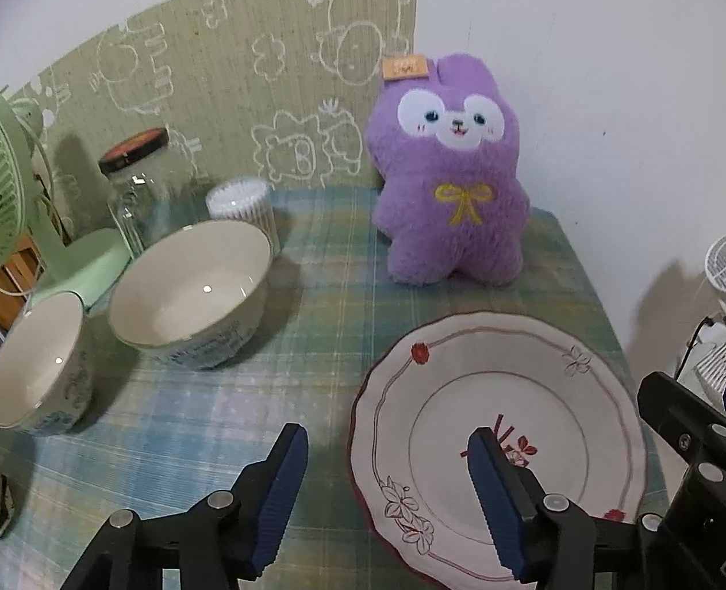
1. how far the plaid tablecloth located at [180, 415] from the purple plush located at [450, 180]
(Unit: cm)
26.3 centimetres.
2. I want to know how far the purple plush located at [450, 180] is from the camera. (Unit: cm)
25.5 centimetres.
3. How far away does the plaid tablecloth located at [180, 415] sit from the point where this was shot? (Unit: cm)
21.7 centimetres.
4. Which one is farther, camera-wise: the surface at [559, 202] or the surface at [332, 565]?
The surface at [559, 202].
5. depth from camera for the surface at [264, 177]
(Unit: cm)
40.1 centimetres.
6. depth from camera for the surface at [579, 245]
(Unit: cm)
43.4 centimetres.
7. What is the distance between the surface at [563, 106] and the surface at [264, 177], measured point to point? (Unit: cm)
35.4 centimetres.
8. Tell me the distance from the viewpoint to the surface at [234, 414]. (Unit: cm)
21.7 centimetres.
